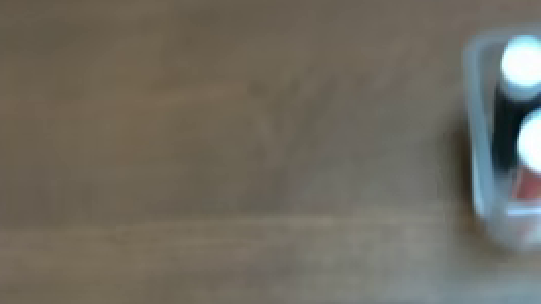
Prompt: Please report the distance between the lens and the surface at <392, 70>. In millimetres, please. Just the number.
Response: 554

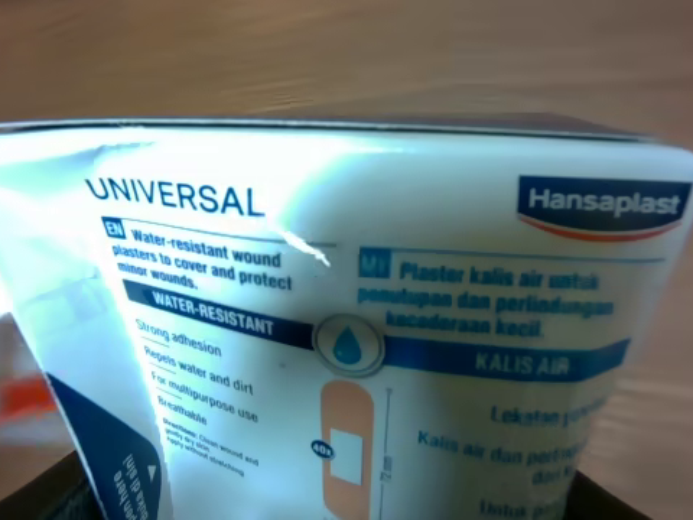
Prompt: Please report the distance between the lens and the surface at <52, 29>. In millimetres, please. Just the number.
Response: 460

